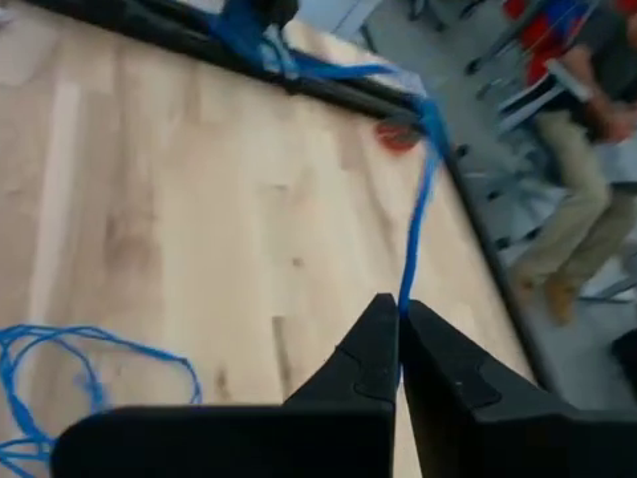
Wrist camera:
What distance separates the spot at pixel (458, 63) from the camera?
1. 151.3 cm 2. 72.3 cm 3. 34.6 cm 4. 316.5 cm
4
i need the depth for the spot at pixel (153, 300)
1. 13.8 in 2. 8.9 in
1
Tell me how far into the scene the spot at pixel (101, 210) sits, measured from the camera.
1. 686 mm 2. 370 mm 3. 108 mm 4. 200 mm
2
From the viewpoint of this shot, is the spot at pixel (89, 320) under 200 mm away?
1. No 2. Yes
1
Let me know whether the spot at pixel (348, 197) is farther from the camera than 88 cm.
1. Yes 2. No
2
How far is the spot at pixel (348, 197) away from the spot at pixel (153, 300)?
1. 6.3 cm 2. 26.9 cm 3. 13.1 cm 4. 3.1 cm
2
